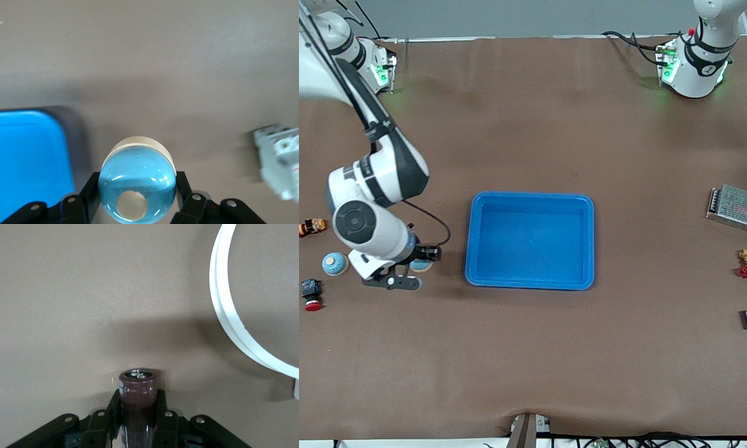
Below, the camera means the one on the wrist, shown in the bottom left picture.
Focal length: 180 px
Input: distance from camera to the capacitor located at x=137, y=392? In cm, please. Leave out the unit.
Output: 12.9
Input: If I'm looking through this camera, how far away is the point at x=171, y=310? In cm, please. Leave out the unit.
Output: 15.1
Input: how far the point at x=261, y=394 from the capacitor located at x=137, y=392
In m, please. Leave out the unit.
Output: 0.105
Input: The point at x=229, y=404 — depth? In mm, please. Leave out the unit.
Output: 155
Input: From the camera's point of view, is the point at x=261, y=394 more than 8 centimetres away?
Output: yep
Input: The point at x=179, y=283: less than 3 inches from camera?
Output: nope
